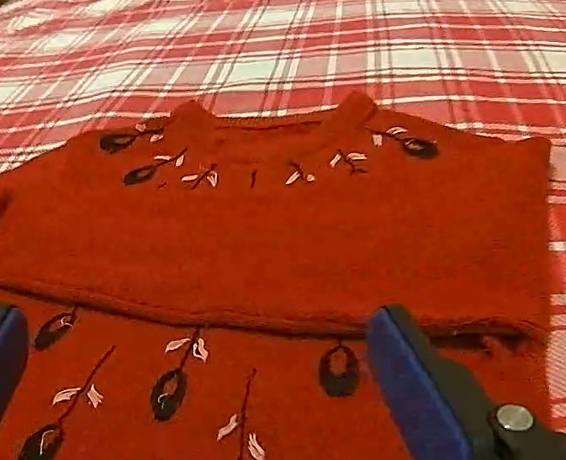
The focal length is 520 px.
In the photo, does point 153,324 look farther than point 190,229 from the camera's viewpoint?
No

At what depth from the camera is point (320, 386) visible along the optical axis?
0.237 m

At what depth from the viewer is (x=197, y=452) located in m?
0.216

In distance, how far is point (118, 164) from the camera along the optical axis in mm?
400

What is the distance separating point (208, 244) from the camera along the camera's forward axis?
315 mm

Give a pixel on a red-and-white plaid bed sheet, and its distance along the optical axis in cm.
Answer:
(359, 29), 55.6 cm

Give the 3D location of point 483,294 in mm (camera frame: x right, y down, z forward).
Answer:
(105, 35, 254)

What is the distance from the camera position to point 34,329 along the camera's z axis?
0.908 feet

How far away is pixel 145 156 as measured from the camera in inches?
15.93

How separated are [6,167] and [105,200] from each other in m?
0.151

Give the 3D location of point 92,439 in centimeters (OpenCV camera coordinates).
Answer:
(-8.7, 10.3, 22.3)

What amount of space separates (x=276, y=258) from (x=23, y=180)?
233 millimetres

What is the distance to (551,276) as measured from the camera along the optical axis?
27.4 cm

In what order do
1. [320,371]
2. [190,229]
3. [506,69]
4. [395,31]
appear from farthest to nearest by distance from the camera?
[395,31] > [506,69] > [190,229] > [320,371]

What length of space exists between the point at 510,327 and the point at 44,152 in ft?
1.287

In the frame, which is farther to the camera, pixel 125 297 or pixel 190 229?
pixel 190 229

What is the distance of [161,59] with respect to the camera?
0.558 metres

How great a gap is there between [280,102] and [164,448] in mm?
321
